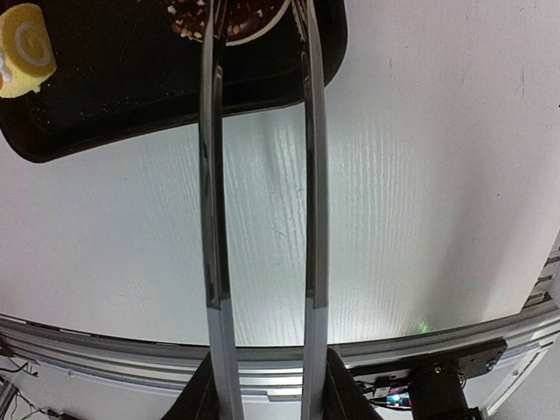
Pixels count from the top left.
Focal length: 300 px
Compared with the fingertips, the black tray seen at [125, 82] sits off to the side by 91 mm to the left.
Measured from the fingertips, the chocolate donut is 149 mm away.
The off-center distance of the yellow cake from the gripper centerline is 149 mm to the left.
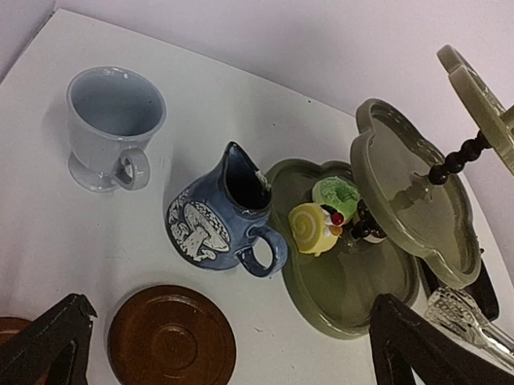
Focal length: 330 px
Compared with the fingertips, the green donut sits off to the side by 132 mm to the right.
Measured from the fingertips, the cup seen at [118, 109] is 253 mm away.
